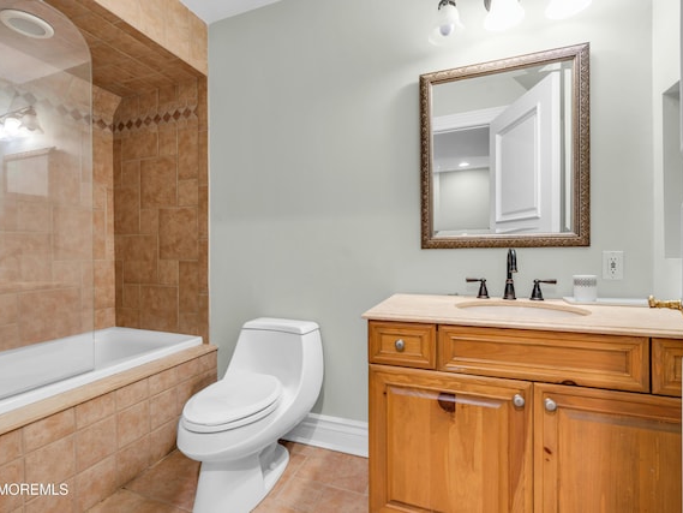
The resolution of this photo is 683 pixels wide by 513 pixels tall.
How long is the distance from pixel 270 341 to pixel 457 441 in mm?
1055

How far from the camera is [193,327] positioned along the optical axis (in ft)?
7.48

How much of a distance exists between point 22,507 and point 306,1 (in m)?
2.55

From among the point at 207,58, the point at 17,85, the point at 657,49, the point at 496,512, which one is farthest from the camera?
the point at 207,58

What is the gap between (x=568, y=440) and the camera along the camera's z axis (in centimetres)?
106

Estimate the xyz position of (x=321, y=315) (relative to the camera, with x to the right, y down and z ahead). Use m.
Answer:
(-0.11, 0.32, 1.95)

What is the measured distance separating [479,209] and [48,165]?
2.28m

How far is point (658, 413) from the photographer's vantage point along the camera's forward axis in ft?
3.23

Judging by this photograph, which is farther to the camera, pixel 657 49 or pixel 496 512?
pixel 657 49

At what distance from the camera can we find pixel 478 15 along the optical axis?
64.4 inches

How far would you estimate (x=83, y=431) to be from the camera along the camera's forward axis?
4.68 ft

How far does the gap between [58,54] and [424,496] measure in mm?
2630

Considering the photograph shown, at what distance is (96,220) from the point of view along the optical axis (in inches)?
95.9

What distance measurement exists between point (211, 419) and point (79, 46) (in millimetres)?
1970

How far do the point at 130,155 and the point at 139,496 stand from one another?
2068 mm

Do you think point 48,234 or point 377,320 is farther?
point 48,234

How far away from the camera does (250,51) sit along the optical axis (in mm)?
2080

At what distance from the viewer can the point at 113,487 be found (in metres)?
1.55

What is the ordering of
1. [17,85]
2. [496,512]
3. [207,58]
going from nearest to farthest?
[496,512]
[17,85]
[207,58]

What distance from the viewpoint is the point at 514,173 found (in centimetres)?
160

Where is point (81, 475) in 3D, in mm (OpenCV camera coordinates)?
(-1051, 881, 1414)

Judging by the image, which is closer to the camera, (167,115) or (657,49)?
(657,49)

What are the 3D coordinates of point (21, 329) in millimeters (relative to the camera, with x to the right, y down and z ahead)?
(-1707, 389, 1858)
